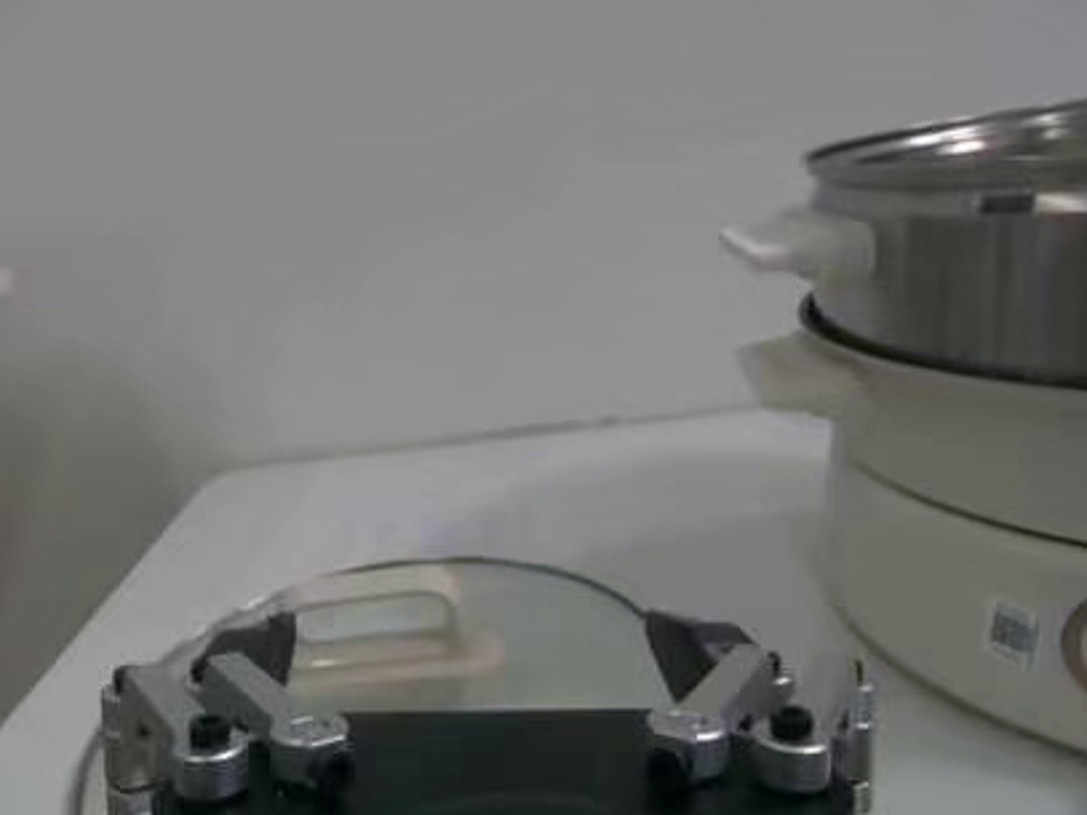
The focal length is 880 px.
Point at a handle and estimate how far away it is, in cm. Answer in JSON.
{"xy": [813, 244], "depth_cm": 33.8}
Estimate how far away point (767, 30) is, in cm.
64.3
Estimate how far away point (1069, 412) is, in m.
0.278
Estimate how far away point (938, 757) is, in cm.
33.2
